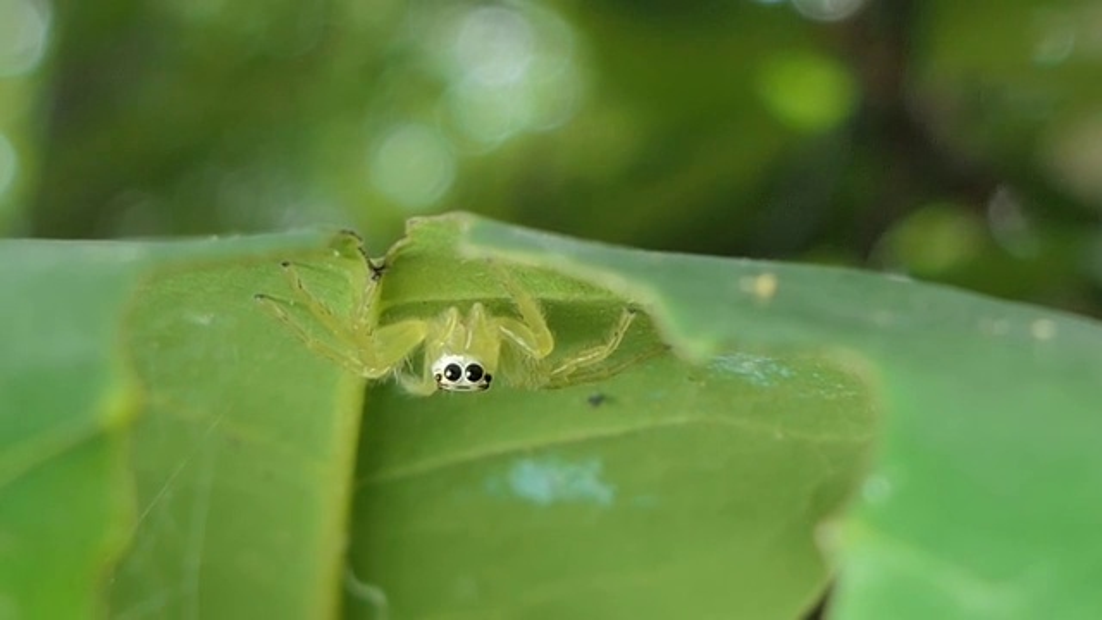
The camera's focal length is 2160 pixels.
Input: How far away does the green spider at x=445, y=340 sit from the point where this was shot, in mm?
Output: about 78 mm
